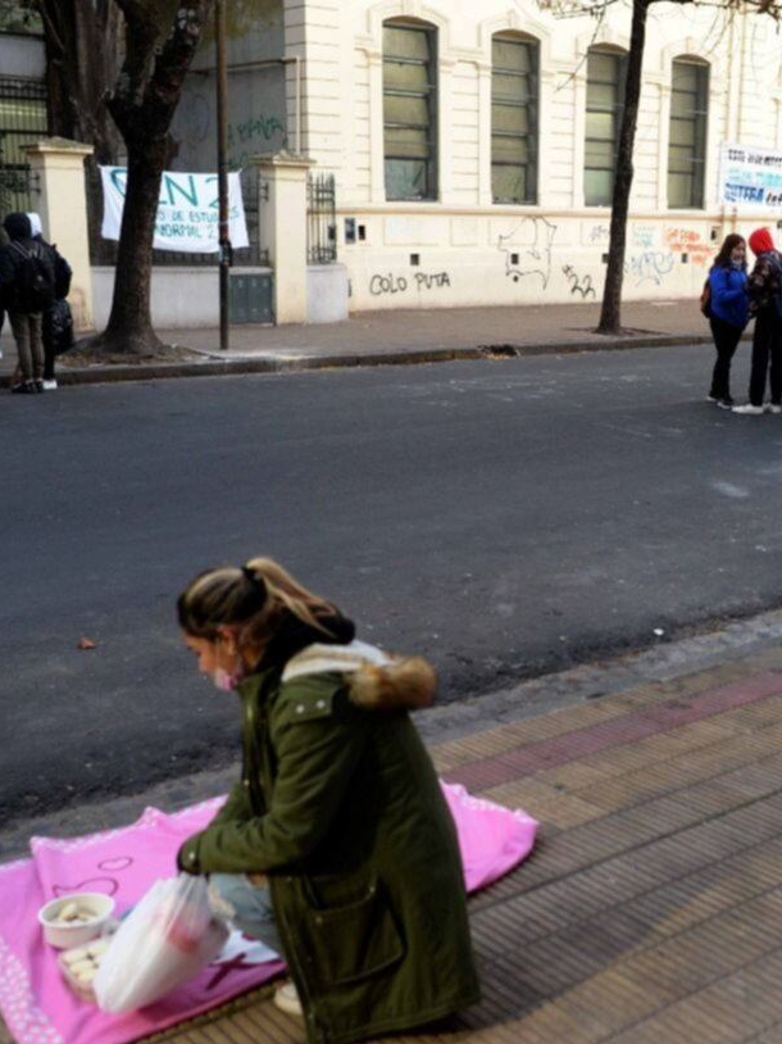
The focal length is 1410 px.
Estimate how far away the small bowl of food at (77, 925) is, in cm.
362.9
